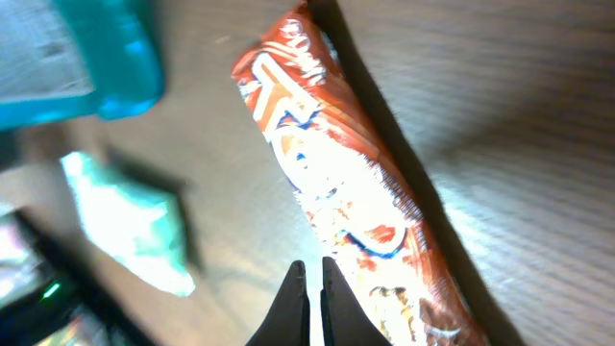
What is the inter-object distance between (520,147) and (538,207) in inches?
0.81

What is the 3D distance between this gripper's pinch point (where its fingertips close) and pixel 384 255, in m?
0.04

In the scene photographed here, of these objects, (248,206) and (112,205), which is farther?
(112,205)

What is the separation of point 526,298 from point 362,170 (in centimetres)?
7.5

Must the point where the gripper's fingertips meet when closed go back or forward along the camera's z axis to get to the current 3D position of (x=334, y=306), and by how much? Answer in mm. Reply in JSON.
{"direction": "back", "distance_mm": 28}

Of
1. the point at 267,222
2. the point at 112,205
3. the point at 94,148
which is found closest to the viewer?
the point at 267,222

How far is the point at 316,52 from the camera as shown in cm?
10.7

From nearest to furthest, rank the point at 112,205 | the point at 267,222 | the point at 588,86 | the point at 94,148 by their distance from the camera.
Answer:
the point at 588,86
the point at 267,222
the point at 112,205
the point at 94,148

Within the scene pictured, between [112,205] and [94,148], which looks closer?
[112,205]

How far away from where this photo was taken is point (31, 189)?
432 millimetres

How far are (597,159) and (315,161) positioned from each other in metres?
0.08

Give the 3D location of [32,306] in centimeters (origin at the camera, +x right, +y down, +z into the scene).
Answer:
(-33.0, 16.3, 37.4)

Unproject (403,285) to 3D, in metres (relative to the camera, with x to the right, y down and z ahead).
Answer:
(0.036, 0.042, 0.113)

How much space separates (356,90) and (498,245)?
0.08 metres

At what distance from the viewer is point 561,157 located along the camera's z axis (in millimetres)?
92

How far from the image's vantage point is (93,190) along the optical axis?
0.764ft

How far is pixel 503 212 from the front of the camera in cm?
10.6

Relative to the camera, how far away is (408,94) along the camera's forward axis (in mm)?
111

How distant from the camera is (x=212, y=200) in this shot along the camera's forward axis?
198mm

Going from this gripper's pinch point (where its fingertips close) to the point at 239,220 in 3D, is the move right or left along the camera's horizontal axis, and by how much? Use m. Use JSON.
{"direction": "left", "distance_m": 0.039}

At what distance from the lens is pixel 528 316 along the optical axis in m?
0.11

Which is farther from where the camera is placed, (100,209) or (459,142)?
(100,209)

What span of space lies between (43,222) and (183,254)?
37.3 cm

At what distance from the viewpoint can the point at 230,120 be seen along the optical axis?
166 mm

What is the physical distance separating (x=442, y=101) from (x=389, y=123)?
0.066 feet

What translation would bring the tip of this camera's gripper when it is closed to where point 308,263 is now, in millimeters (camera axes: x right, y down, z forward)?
(2, 15, 73)

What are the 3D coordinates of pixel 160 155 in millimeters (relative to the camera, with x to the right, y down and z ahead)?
(-100, -11, 215)
